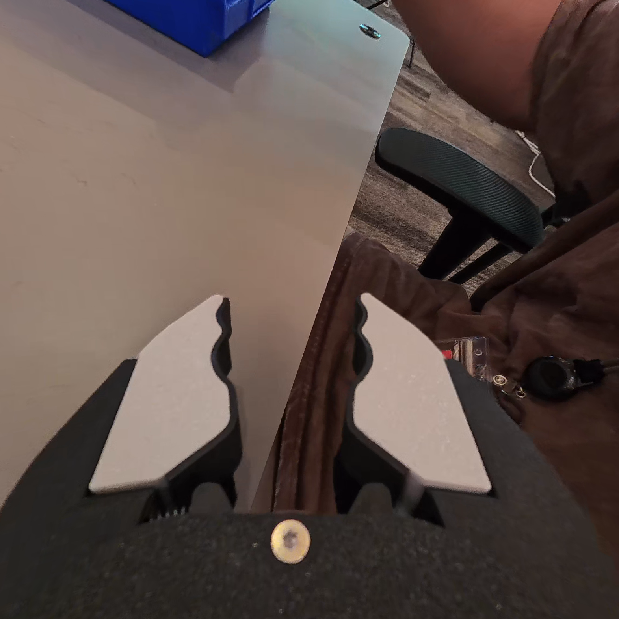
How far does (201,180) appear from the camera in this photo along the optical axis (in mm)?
248

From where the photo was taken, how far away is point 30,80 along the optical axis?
23.3 cm

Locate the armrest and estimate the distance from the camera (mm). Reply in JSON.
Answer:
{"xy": [461, 184], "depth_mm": 372}

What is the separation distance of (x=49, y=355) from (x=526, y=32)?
47.4 centimetres

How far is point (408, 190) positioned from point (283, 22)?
1286mm

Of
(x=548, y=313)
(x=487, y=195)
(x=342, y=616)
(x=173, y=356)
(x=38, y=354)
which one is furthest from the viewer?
(x=487, y=195)

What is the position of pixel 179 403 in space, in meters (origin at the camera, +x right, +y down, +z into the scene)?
(-0.032, 0.023, 0.075)

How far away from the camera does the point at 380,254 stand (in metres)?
0.391

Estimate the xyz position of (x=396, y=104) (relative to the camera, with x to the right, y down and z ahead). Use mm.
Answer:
(515, -1210, 1955)

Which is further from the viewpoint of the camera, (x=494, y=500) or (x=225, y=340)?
(x=225, y=340)

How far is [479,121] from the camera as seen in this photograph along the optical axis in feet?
7.426

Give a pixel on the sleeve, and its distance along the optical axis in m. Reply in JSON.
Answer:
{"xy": [605, 65], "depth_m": 0.288}

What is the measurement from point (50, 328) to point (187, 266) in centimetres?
8.3

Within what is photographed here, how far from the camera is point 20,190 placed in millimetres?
192

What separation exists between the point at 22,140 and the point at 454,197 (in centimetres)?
38.3

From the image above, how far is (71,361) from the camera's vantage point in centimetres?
16.0

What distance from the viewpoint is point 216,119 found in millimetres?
287

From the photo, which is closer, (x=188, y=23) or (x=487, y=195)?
(x=188, y=23)

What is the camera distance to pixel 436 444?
0.068m
